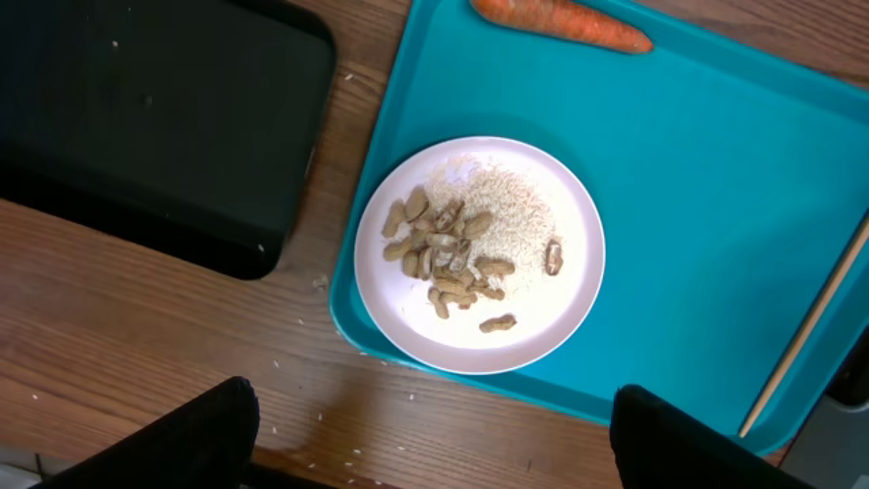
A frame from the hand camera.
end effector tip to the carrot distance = 10.7 in
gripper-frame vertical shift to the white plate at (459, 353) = down 6.6 in
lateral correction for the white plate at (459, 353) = right 0.8 in
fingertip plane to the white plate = 8.5 in
